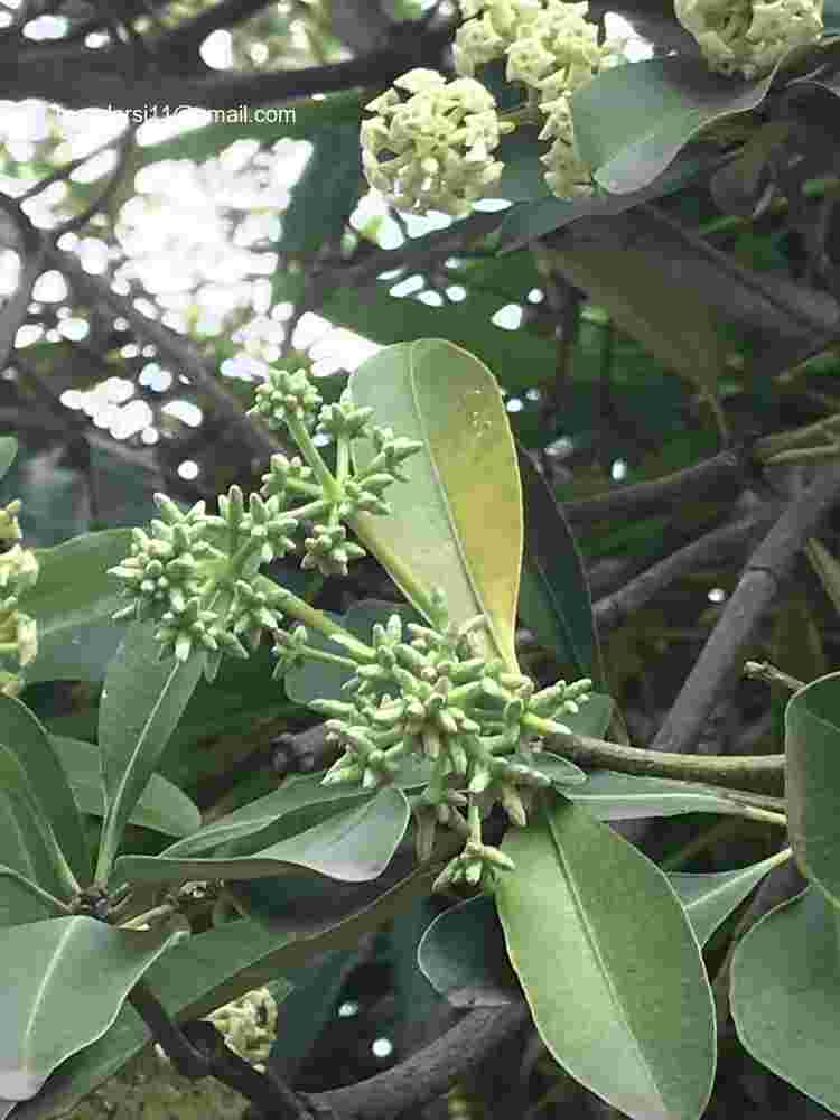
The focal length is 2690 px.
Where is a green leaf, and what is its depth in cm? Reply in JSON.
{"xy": [447, 484], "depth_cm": 74.8}
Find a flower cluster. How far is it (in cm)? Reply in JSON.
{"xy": [260, 529], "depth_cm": 65.6}
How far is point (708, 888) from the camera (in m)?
0.719
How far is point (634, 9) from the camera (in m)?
0.913
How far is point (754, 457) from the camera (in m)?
0.991
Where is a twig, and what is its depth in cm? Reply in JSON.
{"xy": [675, 765], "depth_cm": 67.4}
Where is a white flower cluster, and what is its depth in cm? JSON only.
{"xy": [432, 142], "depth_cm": 74.1}
